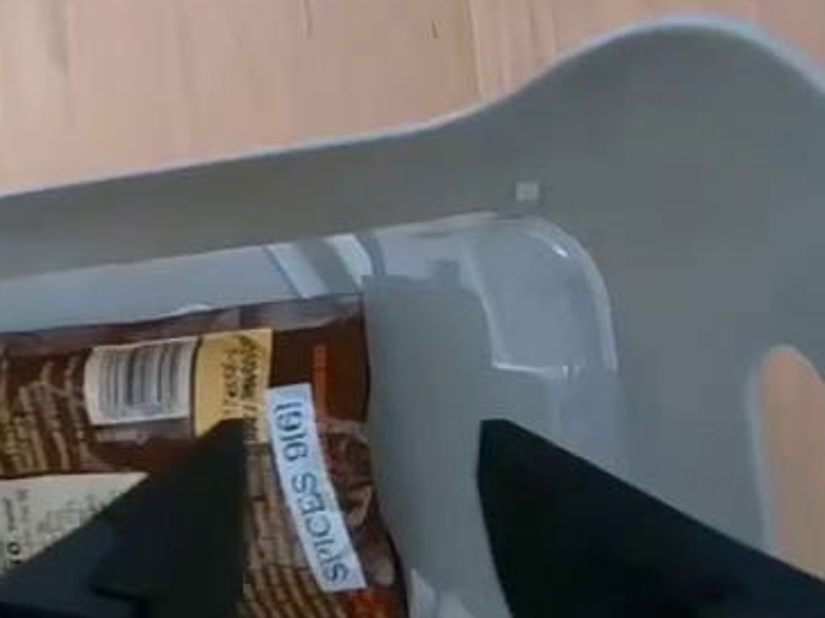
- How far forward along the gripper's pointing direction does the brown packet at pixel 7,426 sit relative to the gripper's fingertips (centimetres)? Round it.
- 4 centimetres in the pointing direction.
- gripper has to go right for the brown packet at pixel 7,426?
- No
